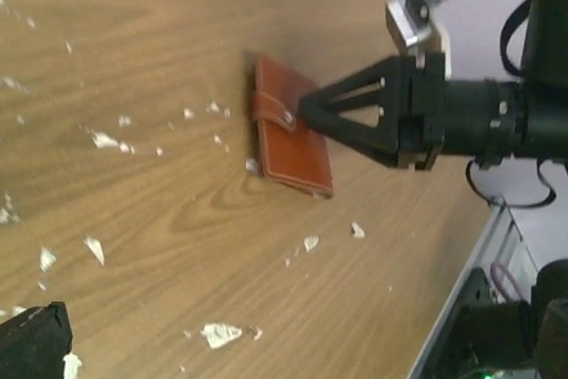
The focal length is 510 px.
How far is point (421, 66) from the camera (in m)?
0.339
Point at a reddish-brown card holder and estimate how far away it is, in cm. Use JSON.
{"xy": [294, 160], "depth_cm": 36.9}
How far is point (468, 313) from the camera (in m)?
0.495
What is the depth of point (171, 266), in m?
0.275
